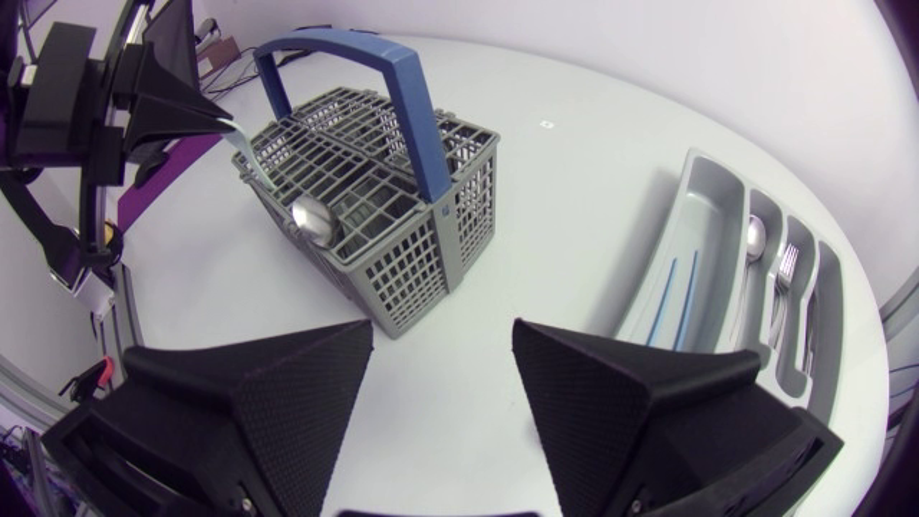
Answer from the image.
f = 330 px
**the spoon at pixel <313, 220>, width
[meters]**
0.021m

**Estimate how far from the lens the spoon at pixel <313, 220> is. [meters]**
0.169m

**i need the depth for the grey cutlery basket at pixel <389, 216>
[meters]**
0.192m

